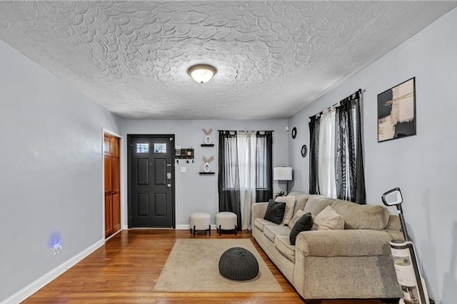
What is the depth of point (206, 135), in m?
5.250
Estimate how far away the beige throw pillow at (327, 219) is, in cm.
262.3
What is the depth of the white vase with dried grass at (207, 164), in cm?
526.6
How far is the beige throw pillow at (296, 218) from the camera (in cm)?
349.0
